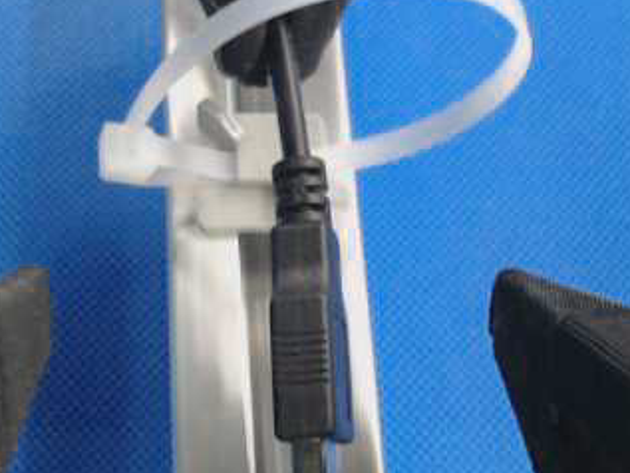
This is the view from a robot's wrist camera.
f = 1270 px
What's the depth to the spot at pixel (464, 126)? Tell me briefly.

Around 18.1 cm.

Calculate the distance from the spot at pixel (315, 464) to the spot at pixel (269, 68). Answer in a sentence.

I get 5.5 cm.

What's the depth of the spot at pixel (563, 390) in this frame? Tell me briefly.

Estimated at 13.1 cm.

Between the spot at pixel (386, 378) and the spot at pixel (315, 464), which is at greater depth? Answer in a sentence.

The spot at pixel (386, 378) is further.

